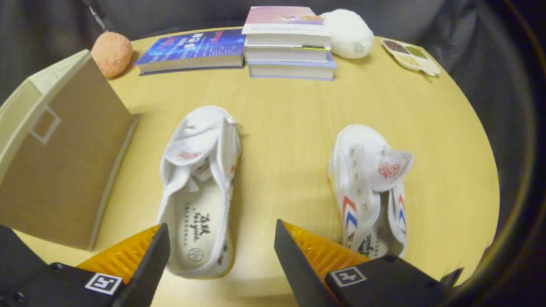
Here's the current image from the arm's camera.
The z-distance from the camera to the storage box @ (52, 153) is 14.4 cm.
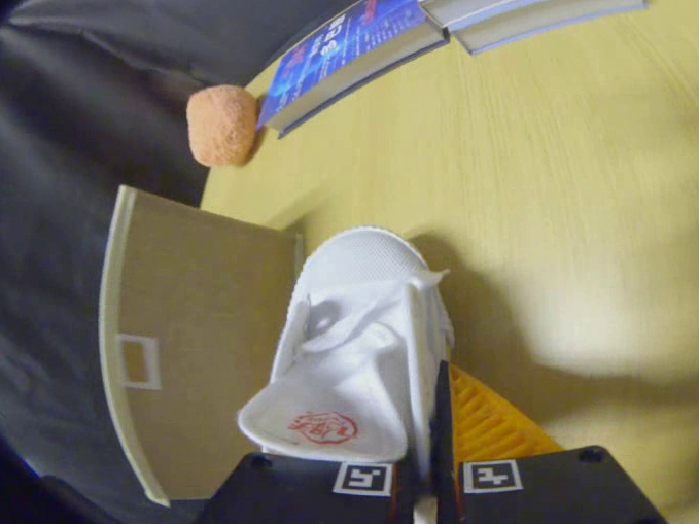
The z-distance from the camera to the spot at pixel (470, 295) is 18.5 cm.
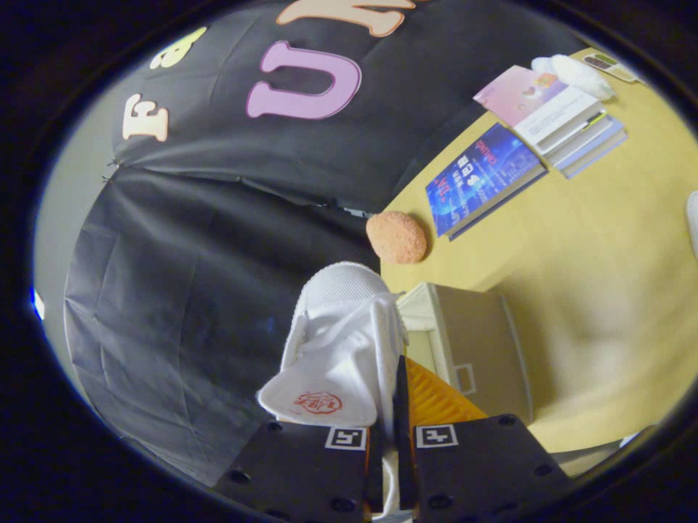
The z-distance from the camera to the spot at pixel (309, 179) is 81.9 cm.
